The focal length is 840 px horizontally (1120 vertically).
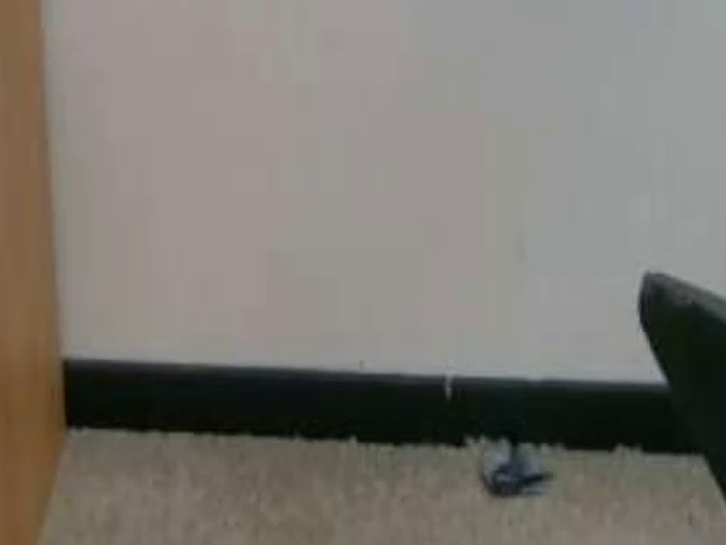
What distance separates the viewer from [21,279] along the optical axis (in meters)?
0.60

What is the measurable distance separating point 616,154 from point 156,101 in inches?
15.61

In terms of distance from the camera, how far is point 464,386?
0.81 metres

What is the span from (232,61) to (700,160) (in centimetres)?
41.2

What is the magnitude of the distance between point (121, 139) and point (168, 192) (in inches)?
2.09

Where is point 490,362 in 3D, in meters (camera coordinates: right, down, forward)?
(0.113, 0.062, 0.813)

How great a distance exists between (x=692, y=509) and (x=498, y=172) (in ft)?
0.94

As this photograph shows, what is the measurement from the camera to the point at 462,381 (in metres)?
0.81

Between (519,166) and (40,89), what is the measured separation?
16.03 inches

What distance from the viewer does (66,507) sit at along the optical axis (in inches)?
26.85

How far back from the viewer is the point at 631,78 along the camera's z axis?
74.7 cm

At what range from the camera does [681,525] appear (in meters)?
0.79

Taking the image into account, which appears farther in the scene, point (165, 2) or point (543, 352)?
point (543, 352)

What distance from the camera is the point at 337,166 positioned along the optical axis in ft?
2.40

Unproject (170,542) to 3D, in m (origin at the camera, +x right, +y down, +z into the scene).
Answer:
(-0.157, 0.163, 0.669)

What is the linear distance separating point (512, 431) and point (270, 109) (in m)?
0.33

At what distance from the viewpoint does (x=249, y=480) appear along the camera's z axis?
0.74m

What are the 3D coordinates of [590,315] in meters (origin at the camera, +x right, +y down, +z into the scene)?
(0.202, 0.029, 0.813)

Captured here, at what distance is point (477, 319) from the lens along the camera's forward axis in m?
0.80
